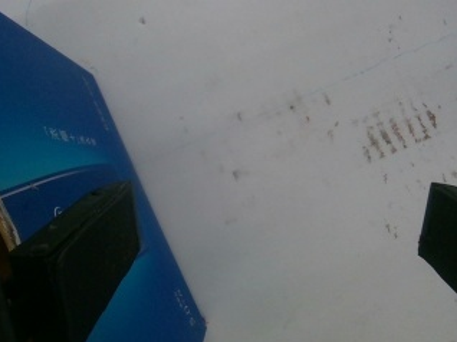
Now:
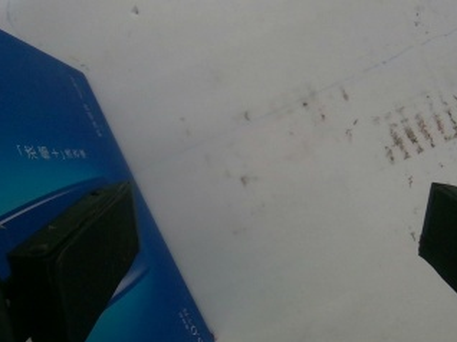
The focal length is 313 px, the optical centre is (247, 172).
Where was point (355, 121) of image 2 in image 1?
[336, 123]
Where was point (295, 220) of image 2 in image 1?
[282, 212]
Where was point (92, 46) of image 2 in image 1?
[102, 51]
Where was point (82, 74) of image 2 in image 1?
[92, 75]
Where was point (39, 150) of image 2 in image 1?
[60, 133]
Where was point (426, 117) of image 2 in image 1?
[398, 121]
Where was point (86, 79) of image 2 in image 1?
[95, 80]
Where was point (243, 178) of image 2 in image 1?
[235, 173]
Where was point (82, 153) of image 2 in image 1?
[93, 141]
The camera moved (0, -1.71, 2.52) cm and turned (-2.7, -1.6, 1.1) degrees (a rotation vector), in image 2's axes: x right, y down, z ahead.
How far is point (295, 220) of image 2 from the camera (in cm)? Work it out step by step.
Same point in image 1: (282, 212)
Lens distortion: small
With the camera's turn undone = (282, 212) rotated by (2.7, 1.6, -1.1) degrees = (291, 196)
Parallax in y = 196 - 220 = -24 px
Pixels from centre = 196 - 172 = 24 px
Depth = (focal length * move down - pixels from centre * move ahead) / parallax = (313 * (-1.71) - 24 * 2.52) / (-24) = (-535.23 - 60.48) / (-24) = -595.71 / (-24) = 24.8 cm
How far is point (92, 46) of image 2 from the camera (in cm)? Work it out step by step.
Same point in image 1: (102, 51)
Lens distortion: small
With the camera's turn undone = (102, 51) rotated by (2.7, 1.6, -1.1) degrees = (107, 38)
Parallax in x = 107 - 92 = 15 px
Pixels from centre = 107 - 247 = -140 px
Depth = (focal length * move right - pixels from centre * move ahead) / parallax = (313 * 0 - (-140) * 2.52) / 15 = (0 - (-352.8)) / 15 = 352.8 / 15 = 23.5 cm
